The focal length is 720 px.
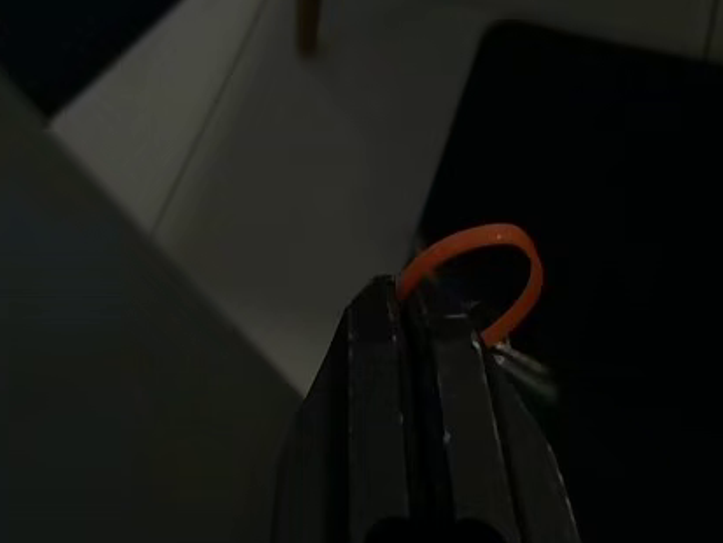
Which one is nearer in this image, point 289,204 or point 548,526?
point 548,526

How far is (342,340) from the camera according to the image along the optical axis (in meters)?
0.087

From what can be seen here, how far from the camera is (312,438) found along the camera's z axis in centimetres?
7.6

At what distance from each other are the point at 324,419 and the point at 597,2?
36.65 inches

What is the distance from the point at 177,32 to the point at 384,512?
3.161 ft

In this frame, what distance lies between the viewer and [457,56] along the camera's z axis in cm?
87.8

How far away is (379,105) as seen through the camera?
2.859 ft

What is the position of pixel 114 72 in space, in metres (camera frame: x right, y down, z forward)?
(-0.326, -0.263, 0.923)

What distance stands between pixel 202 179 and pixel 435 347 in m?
0.818

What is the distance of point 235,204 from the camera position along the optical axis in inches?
33.63

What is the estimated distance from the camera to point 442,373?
8.0 centimetres

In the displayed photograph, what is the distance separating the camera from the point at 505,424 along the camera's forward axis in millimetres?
76

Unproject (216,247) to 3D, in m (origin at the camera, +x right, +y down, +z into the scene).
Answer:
(-0.171, -0.028, 0.841)

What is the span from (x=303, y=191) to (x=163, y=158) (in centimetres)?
18.6

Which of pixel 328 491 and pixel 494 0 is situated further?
pixel 494 0

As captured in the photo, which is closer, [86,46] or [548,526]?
[548,526]

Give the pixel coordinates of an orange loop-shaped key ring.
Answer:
[480,270]

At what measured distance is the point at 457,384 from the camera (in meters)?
0.079
